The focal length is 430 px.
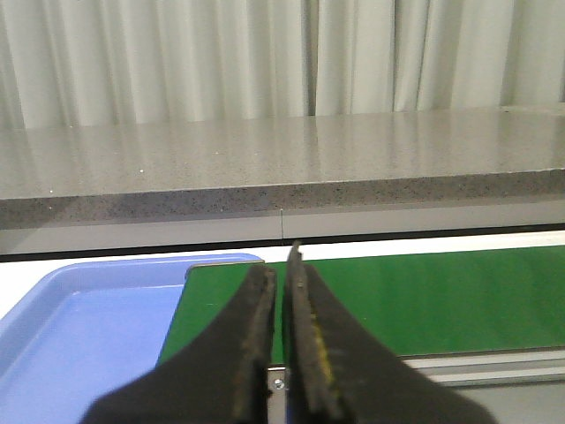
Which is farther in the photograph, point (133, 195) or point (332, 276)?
point (133, 195)

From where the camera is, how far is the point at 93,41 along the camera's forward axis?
3.585 feet

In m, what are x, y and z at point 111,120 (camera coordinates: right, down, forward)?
(-0.457, -0.191, 1.160)

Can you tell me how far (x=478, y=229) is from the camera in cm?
64.7

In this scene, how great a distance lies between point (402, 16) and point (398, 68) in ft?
0.42

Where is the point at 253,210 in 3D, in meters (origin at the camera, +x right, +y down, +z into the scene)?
(-0.042, 0.026, 0.621)

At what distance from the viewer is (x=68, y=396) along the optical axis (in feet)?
1.22

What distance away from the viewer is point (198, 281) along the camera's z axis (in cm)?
41.6

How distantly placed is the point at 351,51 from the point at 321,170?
58.8cm

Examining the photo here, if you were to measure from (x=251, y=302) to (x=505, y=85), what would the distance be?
128.4 cm

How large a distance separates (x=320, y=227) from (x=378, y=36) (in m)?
0.68

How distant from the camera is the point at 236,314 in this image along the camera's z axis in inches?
3.49

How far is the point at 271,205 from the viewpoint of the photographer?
61.9 cm

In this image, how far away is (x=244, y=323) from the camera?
8.5cm

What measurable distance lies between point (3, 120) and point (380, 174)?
1.03m

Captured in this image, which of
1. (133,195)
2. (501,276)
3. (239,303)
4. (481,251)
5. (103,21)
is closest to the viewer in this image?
(239,303)

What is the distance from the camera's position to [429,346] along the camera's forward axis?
31.1 cm

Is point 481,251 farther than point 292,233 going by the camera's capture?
No

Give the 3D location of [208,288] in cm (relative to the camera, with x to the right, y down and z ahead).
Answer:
(-7.0, 9.0, 40.5)

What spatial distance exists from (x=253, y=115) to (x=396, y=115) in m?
0.38

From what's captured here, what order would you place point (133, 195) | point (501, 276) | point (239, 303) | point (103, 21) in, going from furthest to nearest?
point (103, 21) > point (133, 195) > point (501, 276) > point (239, 303)

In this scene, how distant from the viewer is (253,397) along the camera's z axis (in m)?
0.07
